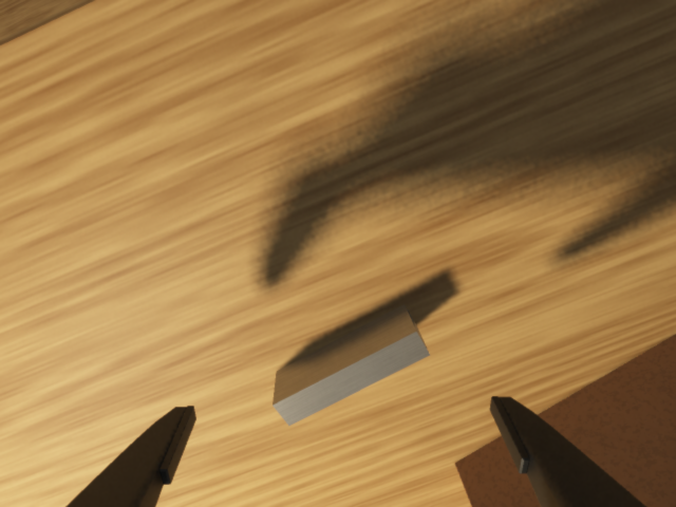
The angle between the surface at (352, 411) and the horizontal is 0 deg.
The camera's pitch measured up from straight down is 22 deg.
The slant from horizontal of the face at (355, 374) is 0 deg.
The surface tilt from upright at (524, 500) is 0 deg.
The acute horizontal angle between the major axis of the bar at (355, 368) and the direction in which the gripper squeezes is 28 deg.
